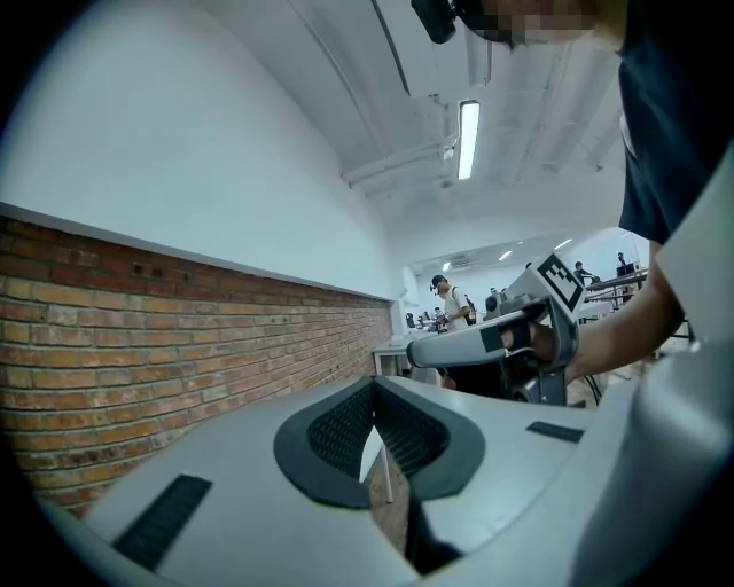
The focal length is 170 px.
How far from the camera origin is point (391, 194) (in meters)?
2.80

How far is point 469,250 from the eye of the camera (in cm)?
286.2

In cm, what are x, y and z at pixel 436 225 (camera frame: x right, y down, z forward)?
(127.6, -126.8, 309.3)

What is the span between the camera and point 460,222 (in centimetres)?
292.8

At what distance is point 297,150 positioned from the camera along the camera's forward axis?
106.9cm

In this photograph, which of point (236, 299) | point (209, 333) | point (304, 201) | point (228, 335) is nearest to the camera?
point (209, 333)

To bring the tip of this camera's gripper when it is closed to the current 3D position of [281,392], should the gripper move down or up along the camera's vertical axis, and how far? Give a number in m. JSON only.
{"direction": "down", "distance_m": 0.496}

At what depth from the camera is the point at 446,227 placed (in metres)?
3.02

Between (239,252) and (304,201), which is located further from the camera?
(304,201)

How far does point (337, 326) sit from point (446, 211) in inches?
117.66

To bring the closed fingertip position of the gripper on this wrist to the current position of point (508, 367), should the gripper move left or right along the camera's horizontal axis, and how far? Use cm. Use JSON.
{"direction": "right", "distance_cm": 13.1}

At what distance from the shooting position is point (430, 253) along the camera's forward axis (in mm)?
3108

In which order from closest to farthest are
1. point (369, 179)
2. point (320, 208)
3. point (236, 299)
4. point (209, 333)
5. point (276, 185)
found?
point (209, 333)
point (236, 299)
point (276, 185)
point (320, 208)
point (369, 179)

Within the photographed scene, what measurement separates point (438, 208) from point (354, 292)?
8.598ft

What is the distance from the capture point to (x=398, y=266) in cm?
329.4

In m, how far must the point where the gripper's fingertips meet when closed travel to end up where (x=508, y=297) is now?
0.16

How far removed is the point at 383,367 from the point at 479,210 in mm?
3231

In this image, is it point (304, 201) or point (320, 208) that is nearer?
point (304, 201)

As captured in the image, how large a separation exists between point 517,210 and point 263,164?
393.0 cm

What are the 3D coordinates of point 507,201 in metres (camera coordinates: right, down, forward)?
(2.646, -1.737, 2.599)

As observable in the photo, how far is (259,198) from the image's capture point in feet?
2.41

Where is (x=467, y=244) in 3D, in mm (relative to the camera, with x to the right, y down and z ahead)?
(1776, -850, 2869)

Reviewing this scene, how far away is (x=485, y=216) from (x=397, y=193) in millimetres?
1713

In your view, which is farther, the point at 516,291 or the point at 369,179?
the point at 369,179

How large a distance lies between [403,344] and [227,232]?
6.744 ft

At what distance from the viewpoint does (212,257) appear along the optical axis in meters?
0.50

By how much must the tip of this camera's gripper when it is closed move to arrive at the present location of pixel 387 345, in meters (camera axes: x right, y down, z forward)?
(0.219, 0.659, 2.096)
